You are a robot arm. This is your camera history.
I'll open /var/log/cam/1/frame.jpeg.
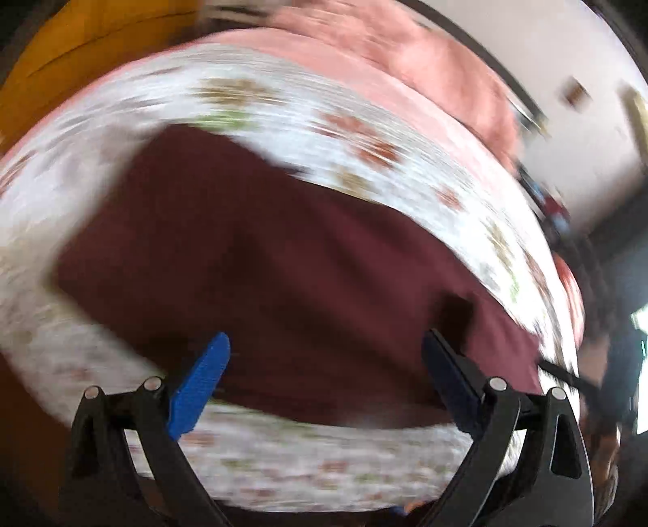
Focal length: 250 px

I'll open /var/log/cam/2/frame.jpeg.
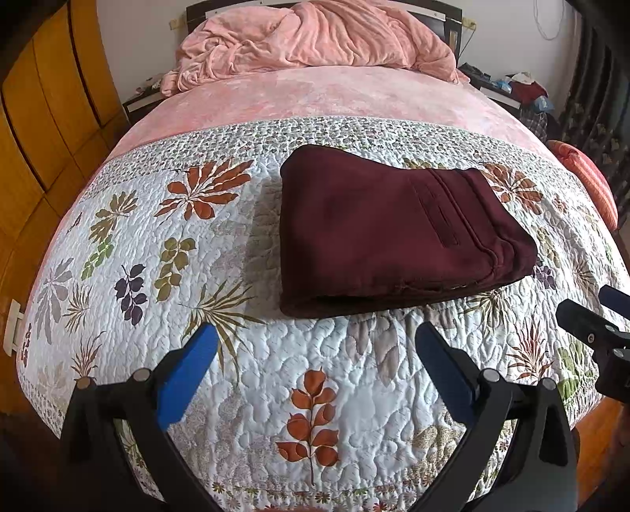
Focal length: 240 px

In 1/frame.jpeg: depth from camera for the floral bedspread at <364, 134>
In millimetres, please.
376
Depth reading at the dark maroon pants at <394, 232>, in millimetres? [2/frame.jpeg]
219
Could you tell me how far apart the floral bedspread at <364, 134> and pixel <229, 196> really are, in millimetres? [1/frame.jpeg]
285
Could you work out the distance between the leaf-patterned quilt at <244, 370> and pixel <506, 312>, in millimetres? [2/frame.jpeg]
307
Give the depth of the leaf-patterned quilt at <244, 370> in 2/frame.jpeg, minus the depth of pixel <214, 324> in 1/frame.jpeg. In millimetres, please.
58
